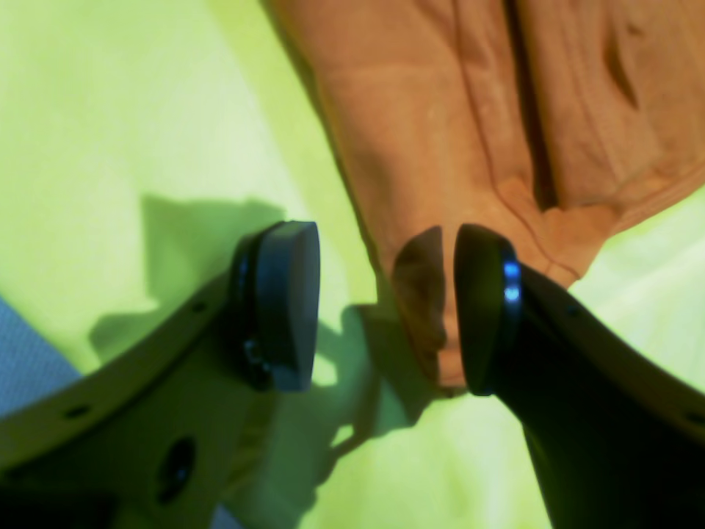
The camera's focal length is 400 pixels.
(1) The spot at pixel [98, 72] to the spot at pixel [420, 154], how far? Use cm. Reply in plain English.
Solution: The distance is about 8.8 cm.
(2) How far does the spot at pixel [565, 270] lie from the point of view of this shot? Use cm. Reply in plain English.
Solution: The camera is 16.0 cm from the spot at pixel [565, 270].
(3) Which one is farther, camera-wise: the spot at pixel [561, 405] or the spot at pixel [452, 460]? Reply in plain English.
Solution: the spot at pixel [452, 460]
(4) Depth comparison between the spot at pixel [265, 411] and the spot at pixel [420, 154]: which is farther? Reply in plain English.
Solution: The farther one is the spot at pixel [265, 411].
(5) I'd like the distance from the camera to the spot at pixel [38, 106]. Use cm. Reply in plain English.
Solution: It's about 10.4 cm away.
